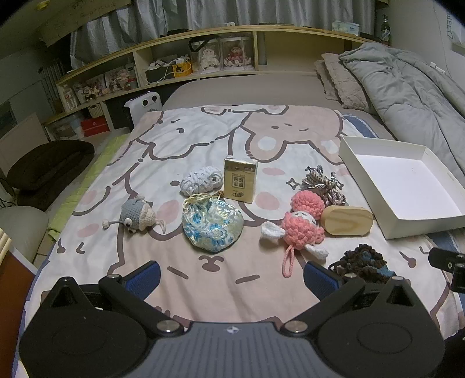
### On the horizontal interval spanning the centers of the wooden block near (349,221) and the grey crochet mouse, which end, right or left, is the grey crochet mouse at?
Left

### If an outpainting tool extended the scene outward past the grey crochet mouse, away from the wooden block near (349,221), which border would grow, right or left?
Left

